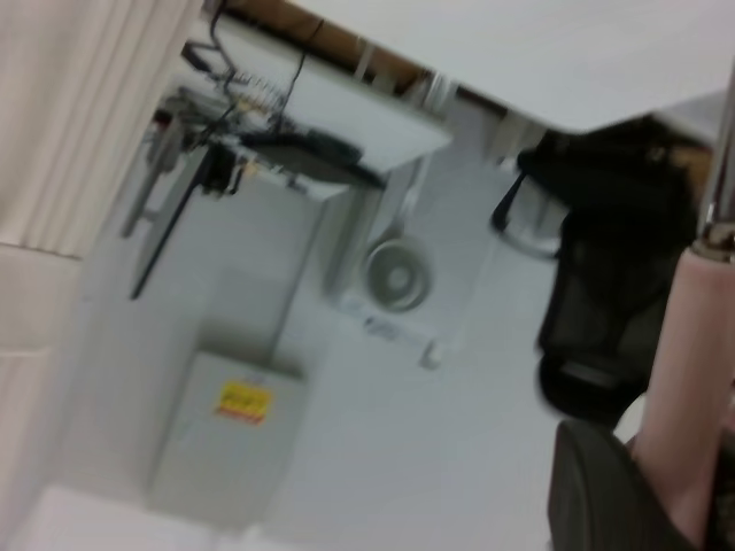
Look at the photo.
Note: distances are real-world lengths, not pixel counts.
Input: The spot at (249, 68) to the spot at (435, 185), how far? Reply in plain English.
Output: It's about 172cm.
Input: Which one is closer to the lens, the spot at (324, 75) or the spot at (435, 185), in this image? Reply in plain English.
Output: Closer: the spot at (324, 75)
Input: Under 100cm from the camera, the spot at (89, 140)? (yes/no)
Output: yes
